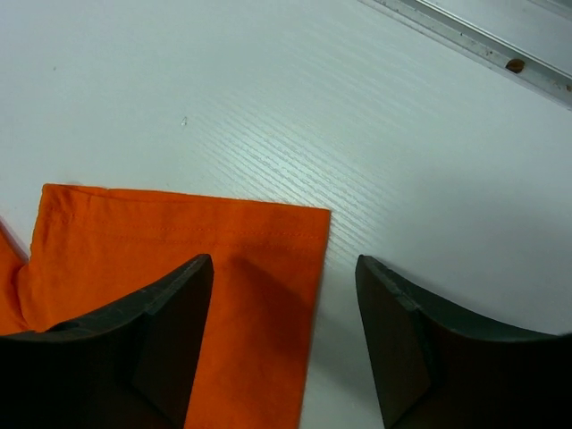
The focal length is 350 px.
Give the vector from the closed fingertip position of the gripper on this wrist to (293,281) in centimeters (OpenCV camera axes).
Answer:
(0.5, 1.0, 1.0)

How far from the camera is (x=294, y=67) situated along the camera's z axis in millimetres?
165

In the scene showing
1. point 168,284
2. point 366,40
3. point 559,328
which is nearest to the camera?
point 168,284

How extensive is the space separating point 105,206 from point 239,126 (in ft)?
0.280

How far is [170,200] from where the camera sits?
0.179m

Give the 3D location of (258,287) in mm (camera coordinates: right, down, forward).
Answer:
(-11, 34, 163)

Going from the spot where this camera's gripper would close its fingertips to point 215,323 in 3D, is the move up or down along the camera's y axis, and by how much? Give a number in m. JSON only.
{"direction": "down", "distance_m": 0.032}

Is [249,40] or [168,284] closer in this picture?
[168,284]

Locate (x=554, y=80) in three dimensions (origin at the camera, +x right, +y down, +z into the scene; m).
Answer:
(0.113, -0.055, 0.145)

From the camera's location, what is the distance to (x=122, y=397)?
0.071m

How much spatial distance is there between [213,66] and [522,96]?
13.9cm

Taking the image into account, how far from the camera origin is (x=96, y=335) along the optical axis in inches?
2.57

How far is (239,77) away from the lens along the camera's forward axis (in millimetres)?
173

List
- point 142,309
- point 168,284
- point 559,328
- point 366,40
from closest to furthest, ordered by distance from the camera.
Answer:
1. point 142,309
2. point 168,284
3. point 559,328
4. point 366,40

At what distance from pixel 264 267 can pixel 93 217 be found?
0.331 feet

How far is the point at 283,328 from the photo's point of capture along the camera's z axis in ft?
0.522

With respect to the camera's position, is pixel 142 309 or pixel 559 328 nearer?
pixel 142 309

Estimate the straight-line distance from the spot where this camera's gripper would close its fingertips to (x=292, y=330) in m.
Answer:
0.033

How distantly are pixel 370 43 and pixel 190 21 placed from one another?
9.4 cm

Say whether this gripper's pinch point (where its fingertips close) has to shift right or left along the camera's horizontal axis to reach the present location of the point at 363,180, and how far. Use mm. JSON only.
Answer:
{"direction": "right", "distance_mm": 35}

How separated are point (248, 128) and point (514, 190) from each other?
117 millimetres

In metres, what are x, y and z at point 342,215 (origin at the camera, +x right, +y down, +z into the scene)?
(0.026, 0.001, 0.155)

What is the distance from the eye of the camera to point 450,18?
6.18 inches

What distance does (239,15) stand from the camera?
6.87 inches

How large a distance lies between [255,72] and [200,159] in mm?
50

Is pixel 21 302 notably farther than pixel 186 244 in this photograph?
Yes

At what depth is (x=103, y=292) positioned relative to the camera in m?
0.186
